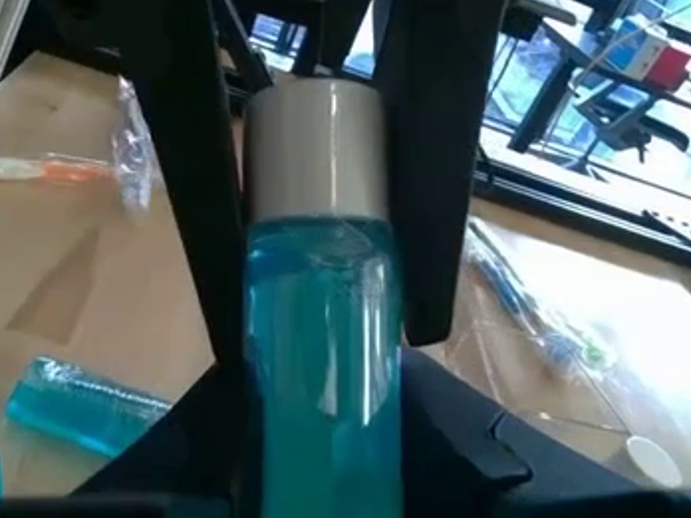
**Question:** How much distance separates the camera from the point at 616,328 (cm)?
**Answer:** 56.6 centimeters.

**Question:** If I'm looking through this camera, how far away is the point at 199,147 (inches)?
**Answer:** 3.4 inches.

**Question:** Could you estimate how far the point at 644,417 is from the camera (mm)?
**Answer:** 469 millimeters.

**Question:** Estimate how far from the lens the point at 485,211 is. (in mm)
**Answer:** 658 millimeters.

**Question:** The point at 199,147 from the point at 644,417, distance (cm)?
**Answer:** 45.9 centimeters.

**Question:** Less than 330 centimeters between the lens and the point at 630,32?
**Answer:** Yes.

